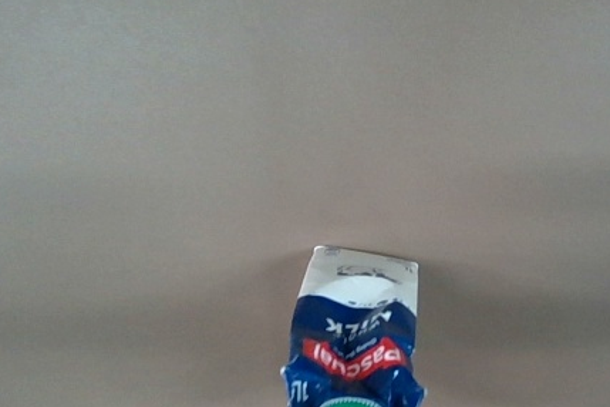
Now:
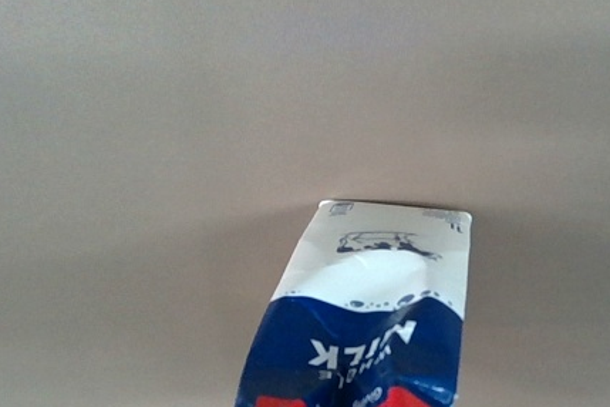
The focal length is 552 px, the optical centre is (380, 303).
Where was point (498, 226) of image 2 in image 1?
[438, 272]
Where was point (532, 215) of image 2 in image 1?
[461, 264]
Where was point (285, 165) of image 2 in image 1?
[294, 225]
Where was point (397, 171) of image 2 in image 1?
[370, 231]
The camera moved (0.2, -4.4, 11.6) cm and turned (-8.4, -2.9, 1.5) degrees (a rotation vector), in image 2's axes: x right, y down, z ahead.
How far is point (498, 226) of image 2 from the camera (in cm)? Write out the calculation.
Same point in image 1: (438, 272)
Lens distortion: small
With the camera's turn undone = (438, 272) rotated by (8.4, 2.9, -1.5) degrees = (466, 187)
Parallax in y = 187 - 226 = -39 px
Pixels from centre = 187 - 303 = -116 px
Depth = (focal length * move down - pixels from centre * move ahead) / parallax = (552 * (-4.4) - (-116) * 11.6) / (-39) = (-2428.8 - (-1345.6)) / (-39) = -1083.2 / (-39) = 27.8 cm
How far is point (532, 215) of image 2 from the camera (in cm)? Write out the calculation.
Same point in image 1: (461, 264)
Lens distortion: small
With the camera's turn undone = (461, 264) rotated by (8.4, 2.9, -1.5) degrees = (490, 178)
Parallax in x = 490 - 532 = -42 px
Pixels from centre = 490 - 380 = 110 px
Depth = (focal length * move right - pixels from centre * move ahead) / parallax = (552 * 0.2 - 110 * 11.6) / (-42) = (110.4 - 1276) / (-42) = -1165.6 / (-42) = 27.8 cm
